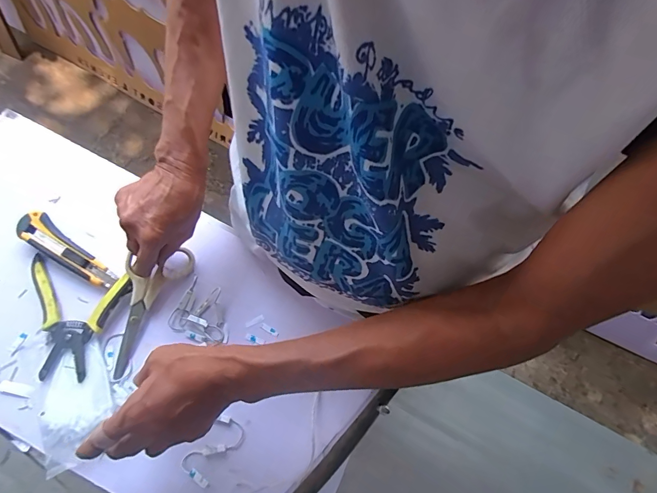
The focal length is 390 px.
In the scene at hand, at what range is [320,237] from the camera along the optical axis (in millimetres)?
314

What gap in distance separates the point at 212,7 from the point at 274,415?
0.441m

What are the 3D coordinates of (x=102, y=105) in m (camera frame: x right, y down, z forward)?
(-0.882, -0.545, 1.519)

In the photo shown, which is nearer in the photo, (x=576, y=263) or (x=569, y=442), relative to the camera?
(x=576, y=263)

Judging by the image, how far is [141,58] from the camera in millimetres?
1408

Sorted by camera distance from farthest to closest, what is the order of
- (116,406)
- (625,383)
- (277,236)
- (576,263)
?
(625,383), (116,406), (277,236), (576,263)

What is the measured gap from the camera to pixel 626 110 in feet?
0.535

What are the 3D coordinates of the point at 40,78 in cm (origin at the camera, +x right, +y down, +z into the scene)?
(-115.5, -67.0, 156.5)

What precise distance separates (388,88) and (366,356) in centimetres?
19.1

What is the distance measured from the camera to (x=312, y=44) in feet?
0.715

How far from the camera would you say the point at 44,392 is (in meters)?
0.445

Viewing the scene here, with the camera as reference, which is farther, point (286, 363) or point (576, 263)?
point (286, 363)

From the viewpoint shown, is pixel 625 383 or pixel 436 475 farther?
pixel 625 383

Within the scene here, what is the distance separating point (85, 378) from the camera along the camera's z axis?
1.472 ft

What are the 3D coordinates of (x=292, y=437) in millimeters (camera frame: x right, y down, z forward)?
(-42, 224, 443)

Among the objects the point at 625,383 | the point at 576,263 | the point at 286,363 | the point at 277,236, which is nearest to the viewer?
the point at 576,263

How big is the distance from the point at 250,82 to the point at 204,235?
11.02 inches

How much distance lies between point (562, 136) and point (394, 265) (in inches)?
5.42

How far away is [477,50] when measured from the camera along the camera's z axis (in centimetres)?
17.1

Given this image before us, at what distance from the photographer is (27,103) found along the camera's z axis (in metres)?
1.548

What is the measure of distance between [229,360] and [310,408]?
0.178m

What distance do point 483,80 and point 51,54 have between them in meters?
1.985

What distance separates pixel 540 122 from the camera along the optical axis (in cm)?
18.9
